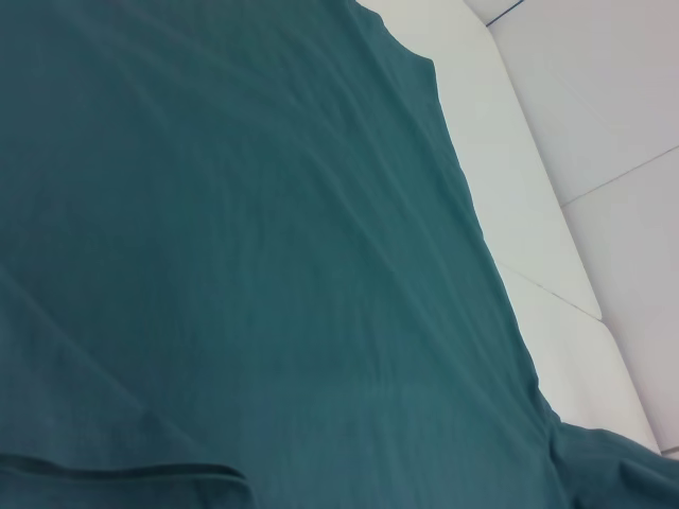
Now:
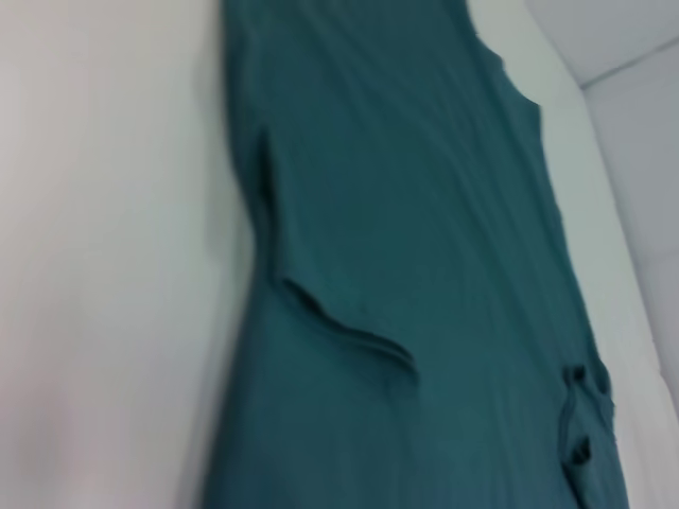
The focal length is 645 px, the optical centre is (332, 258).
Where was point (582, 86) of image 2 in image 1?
[488, 23]
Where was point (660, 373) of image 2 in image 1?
[604, 321]
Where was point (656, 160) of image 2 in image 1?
[573, 91]
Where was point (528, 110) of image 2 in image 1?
[418, 66]
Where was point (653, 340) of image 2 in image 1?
[592, 287]
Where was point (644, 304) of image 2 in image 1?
[579, 249]
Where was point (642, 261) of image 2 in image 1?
[572, 202]
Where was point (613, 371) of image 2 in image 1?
[546, 344]
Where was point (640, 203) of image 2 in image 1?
[562, 139]
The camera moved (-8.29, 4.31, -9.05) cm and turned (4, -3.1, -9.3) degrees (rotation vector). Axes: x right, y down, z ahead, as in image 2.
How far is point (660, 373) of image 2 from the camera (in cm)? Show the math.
In image 1: (604, 321)
Lens distortion: small
Corrected for the turn = (604, 321) rotated by (-4, 3.1, 9.3) degrees = (631, 417)
Shift in y = 417 - 373 = 44 px
Pixels from centre = 417 - 258 = 159 px
Depth = (focal length * move down - pixels from centre * move ahead) / shift = (645 * 4.31 - 159 * (-9.05)) / 44 = (2779.95 - (-1438.95)) / 44 = 4218.9 / 44 = 95.9 cm
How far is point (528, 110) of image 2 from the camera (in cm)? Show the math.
In image 1: (418, 66)
Lens distortion: small
Corrected for the turn = (418, 66) rotated by (-4, 3.1, 9.3) degrees = (478, 131)
Shift in x = 478 - 528 = -50 px
Pixels from centre = 478 - 332 = 146 px
Depth = (focal length * move right - pixels from centre * move ahead) / shift = (645 * (-8.29) - 146 * (-9.05)) / (-50) = (-5347.05 - (-1321.3)) / (-50) = -4025.75 / (-50) = 80.5 cm
